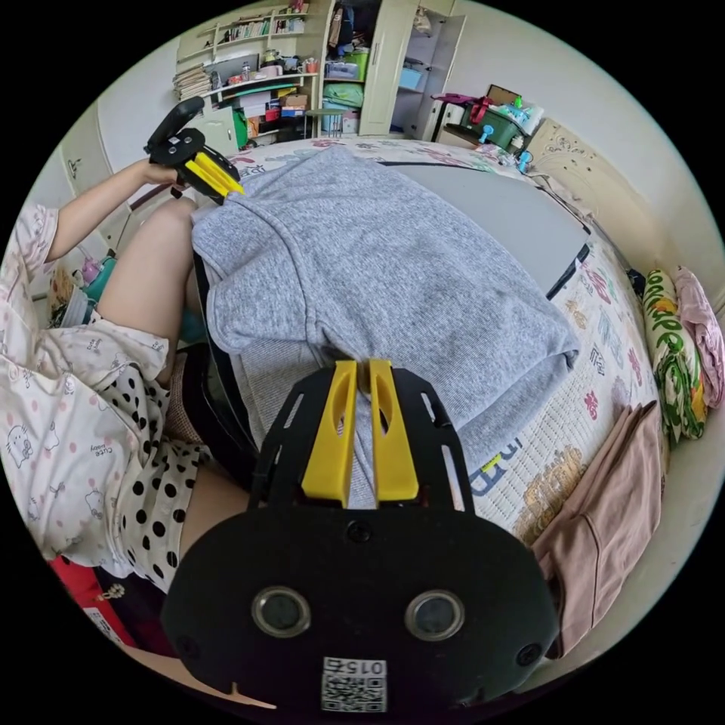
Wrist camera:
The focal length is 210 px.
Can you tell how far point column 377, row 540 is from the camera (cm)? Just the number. 4.3
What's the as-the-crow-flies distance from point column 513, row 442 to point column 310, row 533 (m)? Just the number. 0.281
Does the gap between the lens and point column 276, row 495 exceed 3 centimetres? yes
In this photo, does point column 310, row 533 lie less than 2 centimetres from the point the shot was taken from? no
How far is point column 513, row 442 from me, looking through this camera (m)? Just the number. 0.226
